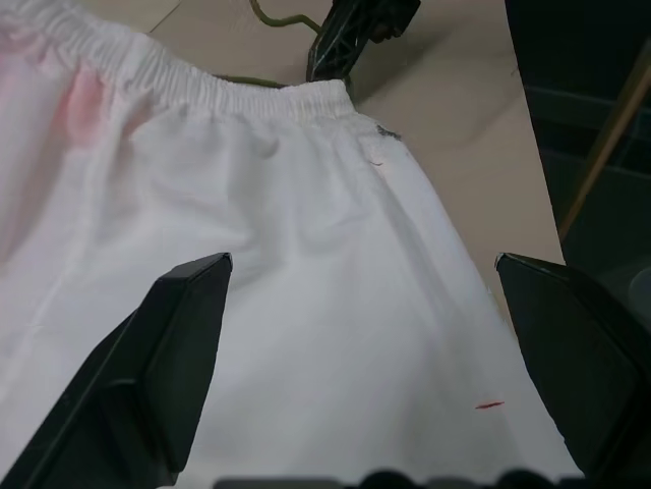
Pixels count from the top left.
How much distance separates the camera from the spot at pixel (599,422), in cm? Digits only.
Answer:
6.6
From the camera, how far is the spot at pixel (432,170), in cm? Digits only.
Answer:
25.0
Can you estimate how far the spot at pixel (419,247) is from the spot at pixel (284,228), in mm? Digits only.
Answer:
70
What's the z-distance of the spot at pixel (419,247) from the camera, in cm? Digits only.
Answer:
19.7
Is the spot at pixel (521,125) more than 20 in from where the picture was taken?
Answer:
No.
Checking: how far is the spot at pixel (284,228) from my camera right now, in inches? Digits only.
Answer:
8.3
